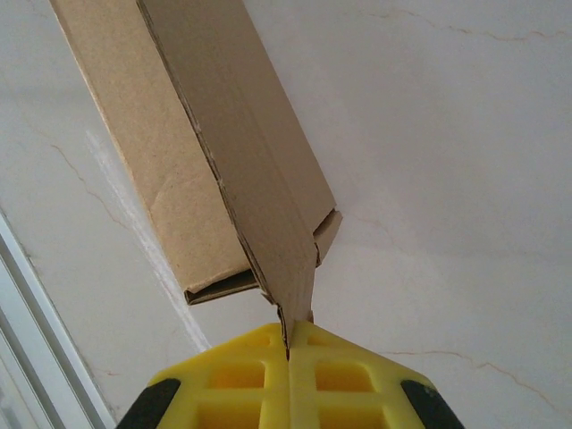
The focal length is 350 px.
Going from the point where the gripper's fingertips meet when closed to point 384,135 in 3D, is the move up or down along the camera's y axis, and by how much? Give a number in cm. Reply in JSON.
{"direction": "up", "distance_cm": 9.6}

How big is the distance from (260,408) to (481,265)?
0.269m

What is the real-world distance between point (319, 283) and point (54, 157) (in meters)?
0.240

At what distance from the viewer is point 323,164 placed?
278 millimetres

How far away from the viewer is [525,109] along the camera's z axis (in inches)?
10.71

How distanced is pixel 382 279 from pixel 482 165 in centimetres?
11.9

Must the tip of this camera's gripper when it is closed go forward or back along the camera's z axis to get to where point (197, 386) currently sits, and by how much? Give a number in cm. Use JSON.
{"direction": "back", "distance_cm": 3.3}

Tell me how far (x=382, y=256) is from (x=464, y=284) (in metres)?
0.068

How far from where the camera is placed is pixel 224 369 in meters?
0.071

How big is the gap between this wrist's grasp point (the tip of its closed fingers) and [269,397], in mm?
36

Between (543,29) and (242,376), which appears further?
(543,29)

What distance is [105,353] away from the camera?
0.944 ft

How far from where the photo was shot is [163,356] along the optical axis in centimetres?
28.6

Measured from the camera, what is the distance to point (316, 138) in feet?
0.909

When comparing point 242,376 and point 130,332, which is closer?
point 242,376

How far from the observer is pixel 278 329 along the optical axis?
86 mm

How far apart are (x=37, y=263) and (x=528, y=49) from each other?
0.431m

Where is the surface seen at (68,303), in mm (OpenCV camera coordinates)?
(-179, 74, 289)

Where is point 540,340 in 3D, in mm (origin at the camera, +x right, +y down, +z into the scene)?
(201, 99, 273)

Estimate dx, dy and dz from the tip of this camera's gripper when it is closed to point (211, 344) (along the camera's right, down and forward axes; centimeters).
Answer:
(-6.0, 7.2, 19.0)

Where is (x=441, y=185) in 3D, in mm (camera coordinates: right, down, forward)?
(124, -23, 275)

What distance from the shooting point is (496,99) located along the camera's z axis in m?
0.273

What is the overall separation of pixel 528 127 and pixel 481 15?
0.095m

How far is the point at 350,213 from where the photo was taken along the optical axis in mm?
278
